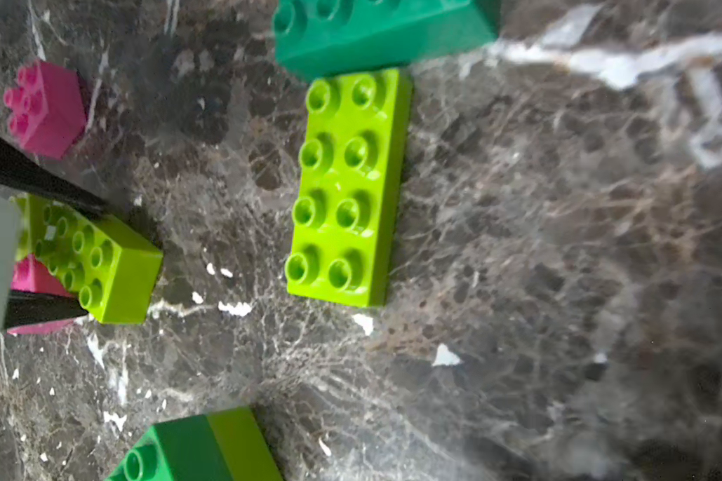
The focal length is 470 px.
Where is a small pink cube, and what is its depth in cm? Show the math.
Pixel: (46, 123)
Edges: (4, 94), (85, 124)
Size in the image = √((85 - 4)² + (124 - 94)²) = 86 px
Actual size ≈ 4.2 cm
Distance = focal length × actual size / size in the image = 470 × 4.2 / 86 = 23.0 cm
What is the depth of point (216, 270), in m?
0.185
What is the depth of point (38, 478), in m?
0.256
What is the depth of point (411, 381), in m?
0.136
